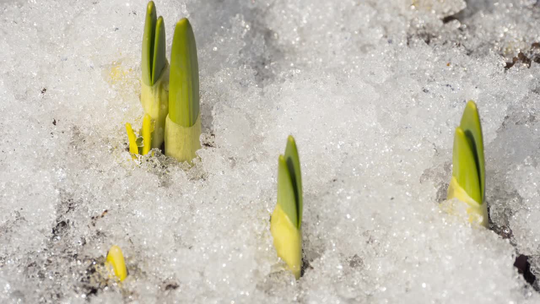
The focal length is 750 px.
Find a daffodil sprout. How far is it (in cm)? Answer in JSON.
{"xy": [183, 96], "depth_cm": 32.2}
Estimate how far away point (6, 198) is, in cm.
33.9
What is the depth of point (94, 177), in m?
0.346
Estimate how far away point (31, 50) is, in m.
0.388
